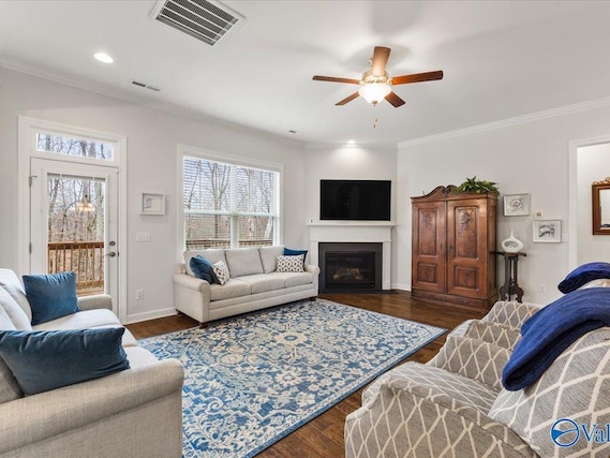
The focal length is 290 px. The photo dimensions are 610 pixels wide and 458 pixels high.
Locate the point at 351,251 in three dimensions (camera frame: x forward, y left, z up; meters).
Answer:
(5.66, -0.90, -0.44)

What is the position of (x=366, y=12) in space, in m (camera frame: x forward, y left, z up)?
(2.21, -0.47, 1.63)

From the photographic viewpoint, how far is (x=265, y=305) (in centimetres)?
417

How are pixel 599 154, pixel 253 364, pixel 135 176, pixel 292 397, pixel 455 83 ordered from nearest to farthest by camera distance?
pixel 292 397 → pixel 253 364 → pixel 455 83 → pixel 135 176 → pixel 599 154

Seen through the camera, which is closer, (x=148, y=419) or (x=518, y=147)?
(x=148, y=419)

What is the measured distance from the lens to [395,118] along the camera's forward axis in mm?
4425

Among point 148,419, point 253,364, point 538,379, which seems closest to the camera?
point 538,379

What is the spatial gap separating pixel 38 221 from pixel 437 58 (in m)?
4.44

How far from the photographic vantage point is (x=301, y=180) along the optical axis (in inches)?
231

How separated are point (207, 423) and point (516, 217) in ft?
15.7

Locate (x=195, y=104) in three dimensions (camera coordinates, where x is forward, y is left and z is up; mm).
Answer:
(4071, 1471, 1684)

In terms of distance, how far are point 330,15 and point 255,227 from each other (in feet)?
11.9

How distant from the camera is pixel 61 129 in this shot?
133 inches

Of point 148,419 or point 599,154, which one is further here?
point 599,154

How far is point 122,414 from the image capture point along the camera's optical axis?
125 centimetres

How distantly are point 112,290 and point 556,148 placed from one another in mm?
6219

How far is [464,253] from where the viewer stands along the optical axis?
14.5 ft

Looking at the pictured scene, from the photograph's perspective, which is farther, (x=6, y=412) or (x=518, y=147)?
(x=518, y=147)

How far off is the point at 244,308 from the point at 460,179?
4.09m

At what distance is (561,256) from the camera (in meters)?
3.94

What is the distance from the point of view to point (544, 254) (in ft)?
13.4

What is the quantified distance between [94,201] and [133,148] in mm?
799

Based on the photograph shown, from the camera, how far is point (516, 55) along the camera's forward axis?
2701 mm
